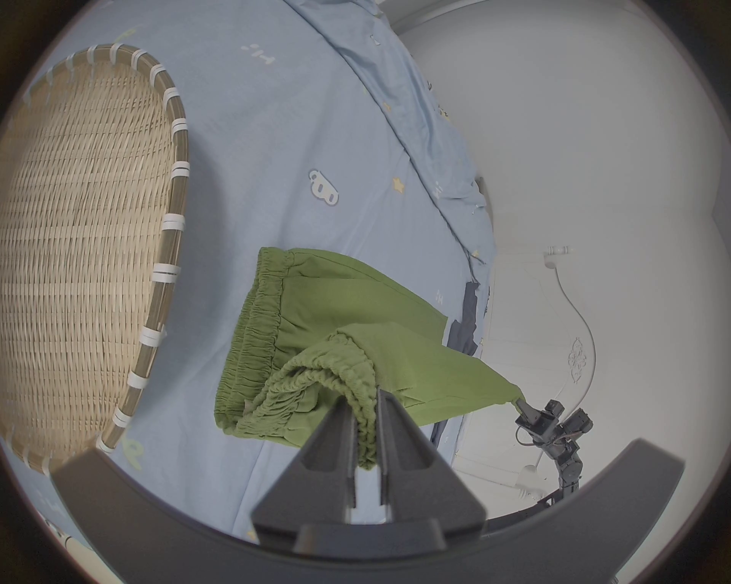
[request] The surface at (264, 237): more than 4 in from the lens or not?
[reply] yes
[request] The surface at (499, 221): more than 30 in from the lens or not?
[reply] yes
[request] The surface at (421, 273): more than 9 in from the lens or not?
[reply] yes
[request] The surface at (186, 344): more than 3 in from the lens or not?
[reply] yes
[request] The surface at (327, 112): more than 6 in from the lens or not?
[reply] yes
[request] The surface at (494, 133): more than 70 in from the lens or not?
[reply] no
[request] Find the depth of the surface at (359, 141). Round it.
[reply] 11 in
